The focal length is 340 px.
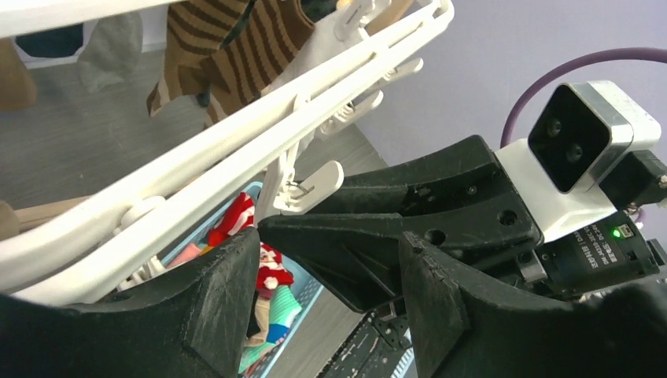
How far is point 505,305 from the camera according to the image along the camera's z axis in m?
0.061

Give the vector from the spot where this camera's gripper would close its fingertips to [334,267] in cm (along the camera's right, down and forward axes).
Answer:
(0.3, 1.9, 1.5)

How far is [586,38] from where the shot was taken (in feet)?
1.918

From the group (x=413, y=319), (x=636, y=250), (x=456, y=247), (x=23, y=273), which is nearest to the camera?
(x=23, y=273)

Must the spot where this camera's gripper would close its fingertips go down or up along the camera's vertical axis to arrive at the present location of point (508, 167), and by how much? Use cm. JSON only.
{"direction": "up", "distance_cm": 3.1}

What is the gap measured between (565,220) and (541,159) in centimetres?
3.4

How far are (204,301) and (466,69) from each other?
772 mm

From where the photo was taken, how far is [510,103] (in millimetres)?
703

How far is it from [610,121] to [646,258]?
107 millimetres

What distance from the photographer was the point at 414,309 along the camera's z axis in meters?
0.111

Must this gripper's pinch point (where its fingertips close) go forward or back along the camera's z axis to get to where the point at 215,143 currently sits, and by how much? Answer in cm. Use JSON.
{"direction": "back", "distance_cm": 4.2}

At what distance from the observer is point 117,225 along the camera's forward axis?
0.086m

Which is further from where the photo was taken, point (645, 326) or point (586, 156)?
point (586, 156)

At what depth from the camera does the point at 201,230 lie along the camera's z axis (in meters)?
0.512

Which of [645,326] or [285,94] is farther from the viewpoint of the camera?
[285,94]

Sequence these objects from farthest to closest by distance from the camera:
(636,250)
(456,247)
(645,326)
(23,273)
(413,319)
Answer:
(636,250)
(456,247)
(413,319)
(23,273)
(645,326)

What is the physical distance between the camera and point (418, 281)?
0.346 feet

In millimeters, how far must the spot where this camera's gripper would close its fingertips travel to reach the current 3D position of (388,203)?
43

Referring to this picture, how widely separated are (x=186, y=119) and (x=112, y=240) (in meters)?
0.662

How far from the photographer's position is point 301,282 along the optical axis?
0.621m

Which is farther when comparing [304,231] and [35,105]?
[35,105]

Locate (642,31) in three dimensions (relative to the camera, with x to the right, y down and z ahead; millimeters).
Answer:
(496, -257, 541)

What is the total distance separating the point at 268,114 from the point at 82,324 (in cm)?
8.8

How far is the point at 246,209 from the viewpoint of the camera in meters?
0.560

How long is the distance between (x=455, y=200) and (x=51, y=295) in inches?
6.50

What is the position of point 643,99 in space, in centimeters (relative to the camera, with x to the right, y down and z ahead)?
(53.3, -15.7, 57.7)

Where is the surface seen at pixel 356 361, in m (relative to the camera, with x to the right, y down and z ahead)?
(0.044, 0.316, 0.627)
